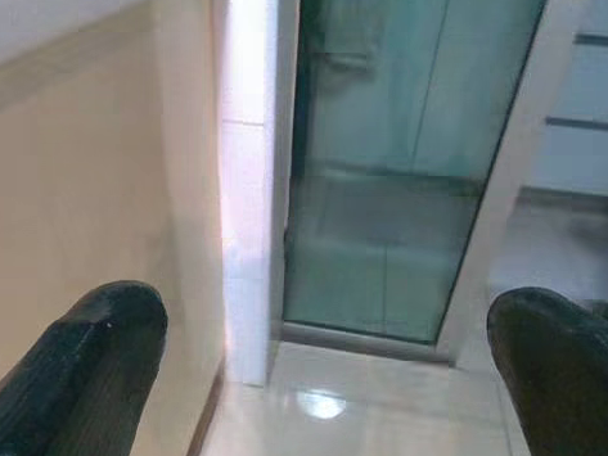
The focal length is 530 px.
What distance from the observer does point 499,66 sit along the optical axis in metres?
0.846

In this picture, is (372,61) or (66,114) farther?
(372,61)

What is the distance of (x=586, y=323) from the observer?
0.265 ft

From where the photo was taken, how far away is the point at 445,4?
81.6 centimetres

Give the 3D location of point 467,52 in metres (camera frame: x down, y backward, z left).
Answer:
(-0.275, -0.845, -0.255)

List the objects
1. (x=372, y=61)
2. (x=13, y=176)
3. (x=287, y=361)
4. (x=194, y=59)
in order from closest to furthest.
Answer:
(x=13, y=176) → (x=194, y=59) → (x=372, y=61) → (x=287, y=361)

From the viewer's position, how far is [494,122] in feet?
2.932

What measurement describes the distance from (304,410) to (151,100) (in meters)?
0.697

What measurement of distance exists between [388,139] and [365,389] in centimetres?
48.8

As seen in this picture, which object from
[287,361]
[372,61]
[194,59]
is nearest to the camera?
[194,59]

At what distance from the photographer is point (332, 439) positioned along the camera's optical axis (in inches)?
37.01

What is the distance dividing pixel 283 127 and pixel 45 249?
19.67 inches

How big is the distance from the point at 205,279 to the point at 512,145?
1.807ft

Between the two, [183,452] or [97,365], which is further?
[183,452]

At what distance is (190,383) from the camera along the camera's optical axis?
0.770 metres

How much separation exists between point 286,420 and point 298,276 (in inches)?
12.41

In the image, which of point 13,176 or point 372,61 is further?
point 372,61

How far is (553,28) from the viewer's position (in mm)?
787

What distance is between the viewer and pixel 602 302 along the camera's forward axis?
1.315 metres

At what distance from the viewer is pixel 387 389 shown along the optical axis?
1.037m

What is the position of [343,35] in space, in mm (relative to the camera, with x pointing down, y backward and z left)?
(-308, -860, -63)

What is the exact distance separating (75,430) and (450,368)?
1113 mm

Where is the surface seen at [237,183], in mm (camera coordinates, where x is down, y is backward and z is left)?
(-67, -795, 102)
